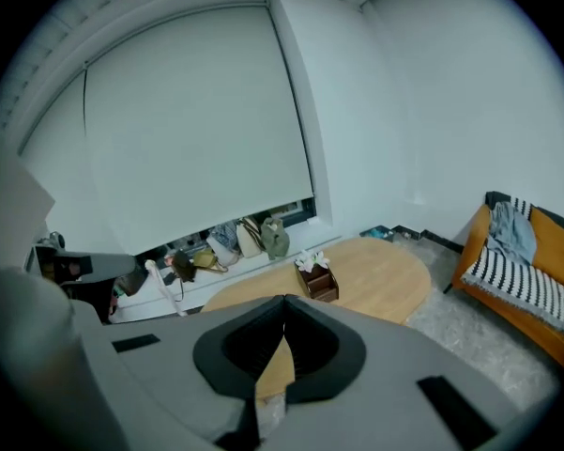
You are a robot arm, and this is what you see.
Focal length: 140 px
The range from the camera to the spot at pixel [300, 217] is 131.0cm.
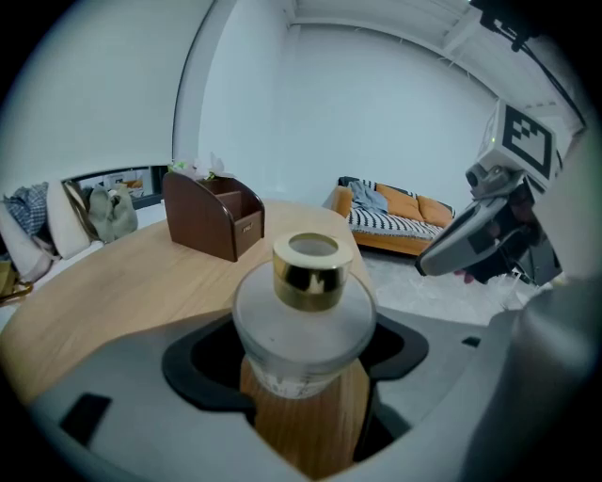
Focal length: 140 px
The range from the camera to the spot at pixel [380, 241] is 98.5cm.
